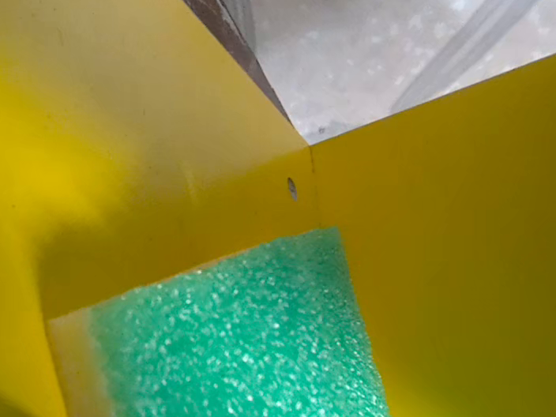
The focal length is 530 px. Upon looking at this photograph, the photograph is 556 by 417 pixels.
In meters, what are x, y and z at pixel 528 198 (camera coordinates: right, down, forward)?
(0.087, -0.002, 0.234)

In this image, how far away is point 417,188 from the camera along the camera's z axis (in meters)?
0.25

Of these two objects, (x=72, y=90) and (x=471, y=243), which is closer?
(x=72, y=90)

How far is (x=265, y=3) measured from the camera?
30.6 cm

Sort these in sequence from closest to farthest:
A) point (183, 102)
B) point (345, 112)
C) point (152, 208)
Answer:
point (152, 208) < point (183, 102) < point (345, 112)

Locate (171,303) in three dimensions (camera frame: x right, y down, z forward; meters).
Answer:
(-0.021, 0.017, 0.102)

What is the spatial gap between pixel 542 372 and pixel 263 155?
0.12 meters

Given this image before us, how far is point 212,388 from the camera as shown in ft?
0.34

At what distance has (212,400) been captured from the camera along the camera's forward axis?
103 millimetres

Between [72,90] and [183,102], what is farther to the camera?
[183,102]

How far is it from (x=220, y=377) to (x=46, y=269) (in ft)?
0.13

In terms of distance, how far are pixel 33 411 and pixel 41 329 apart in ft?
0.05

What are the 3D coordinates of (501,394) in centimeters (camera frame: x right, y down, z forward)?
(7.4, 6.3, 21.6)

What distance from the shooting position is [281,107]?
35.3cm

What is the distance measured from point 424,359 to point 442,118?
9.6 centimetres

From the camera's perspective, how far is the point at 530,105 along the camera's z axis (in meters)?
0.25

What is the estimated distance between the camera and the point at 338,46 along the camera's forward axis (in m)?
0.33

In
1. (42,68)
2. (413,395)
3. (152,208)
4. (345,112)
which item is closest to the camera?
(42,68)

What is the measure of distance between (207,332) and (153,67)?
0.08 m

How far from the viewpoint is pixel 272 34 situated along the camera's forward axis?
31.9 centimetres

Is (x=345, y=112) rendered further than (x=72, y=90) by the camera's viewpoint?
Yes

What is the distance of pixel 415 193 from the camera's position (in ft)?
0.83

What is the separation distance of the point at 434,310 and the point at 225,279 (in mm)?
134
